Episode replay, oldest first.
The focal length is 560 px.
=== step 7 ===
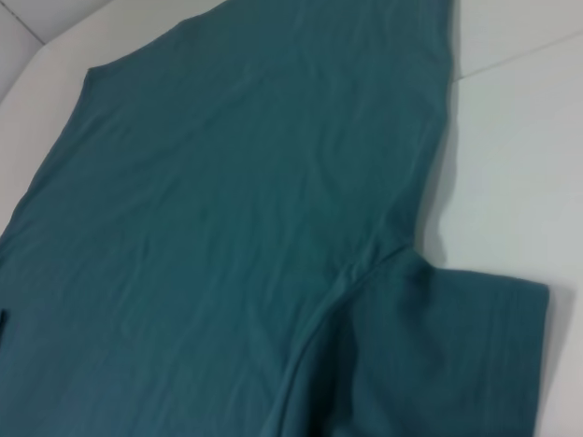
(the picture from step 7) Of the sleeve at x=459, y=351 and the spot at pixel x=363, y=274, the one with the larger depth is the spot at pixel x=363, y=274.
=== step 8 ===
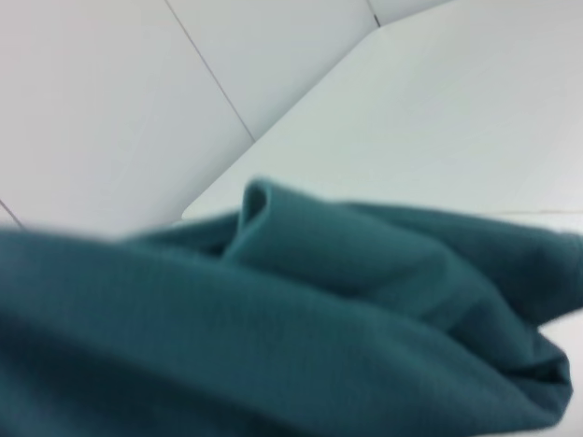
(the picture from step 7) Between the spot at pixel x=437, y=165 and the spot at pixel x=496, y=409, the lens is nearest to the spot at pixel x=496, y=409.
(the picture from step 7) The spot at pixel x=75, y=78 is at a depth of 0.877 metres.
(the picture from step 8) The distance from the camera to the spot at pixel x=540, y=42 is 0.671 metres.
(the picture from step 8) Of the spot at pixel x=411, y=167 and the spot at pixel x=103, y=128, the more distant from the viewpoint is the spot at pixel x=103, y=128.
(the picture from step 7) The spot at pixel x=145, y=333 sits 0.389 metres from the camera.
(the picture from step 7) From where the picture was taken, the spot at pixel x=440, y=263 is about 0.291 metres away.
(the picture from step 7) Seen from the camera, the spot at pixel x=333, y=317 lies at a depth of 0.301 metres.
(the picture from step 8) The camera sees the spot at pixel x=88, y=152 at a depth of 0.856 metres.
